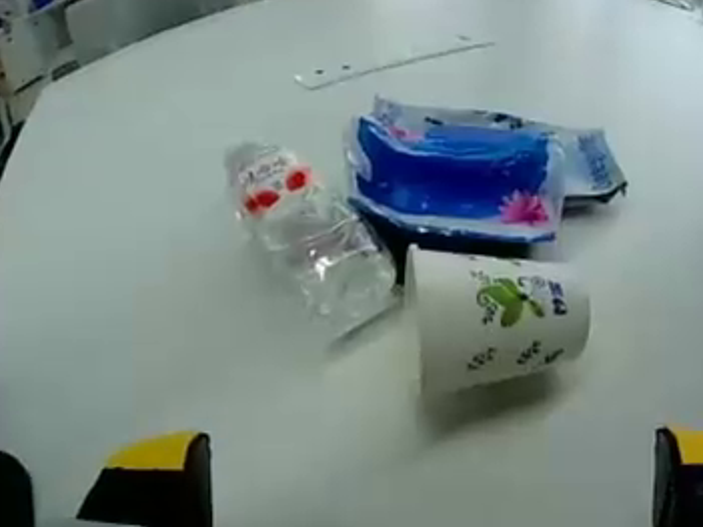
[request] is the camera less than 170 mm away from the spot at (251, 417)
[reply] no
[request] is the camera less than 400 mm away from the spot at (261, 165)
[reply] yes
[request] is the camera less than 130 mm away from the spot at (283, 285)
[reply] no
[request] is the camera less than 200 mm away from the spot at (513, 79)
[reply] no
